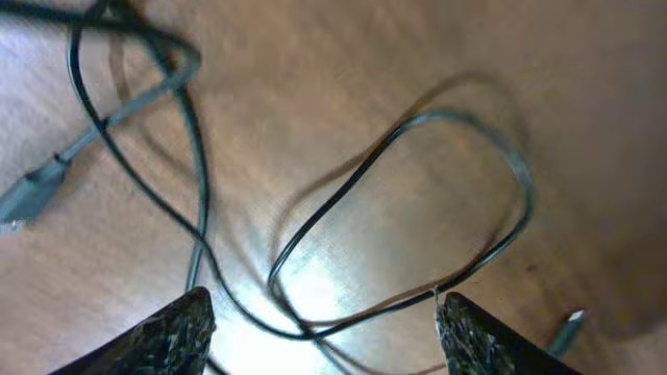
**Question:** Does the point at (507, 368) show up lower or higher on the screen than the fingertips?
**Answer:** lower

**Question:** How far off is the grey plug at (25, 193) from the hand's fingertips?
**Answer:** 14.7 centimeters

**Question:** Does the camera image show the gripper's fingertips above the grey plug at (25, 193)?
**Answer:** no

